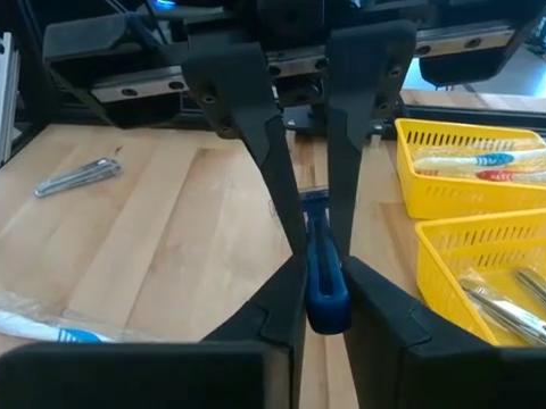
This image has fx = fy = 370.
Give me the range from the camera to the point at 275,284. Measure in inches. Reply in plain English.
Along the camera's viewing axis, the point at 275,284 is 3 inches out.
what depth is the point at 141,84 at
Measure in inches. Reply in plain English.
From where the picture was taken, the point at 141,84 is about 6 inches away.
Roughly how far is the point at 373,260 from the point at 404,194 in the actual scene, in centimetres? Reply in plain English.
The straight-line distance between the point at 373,260 and the point at 404,194 is 9 centimetres.
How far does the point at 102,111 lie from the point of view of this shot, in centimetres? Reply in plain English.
Measured from the camera, the point at 102,111 is 17 centimetres away.
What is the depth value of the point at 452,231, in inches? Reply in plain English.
The distance between the lens and the point at 452,231 is 10 inches.
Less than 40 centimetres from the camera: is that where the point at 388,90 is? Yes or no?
Yes.
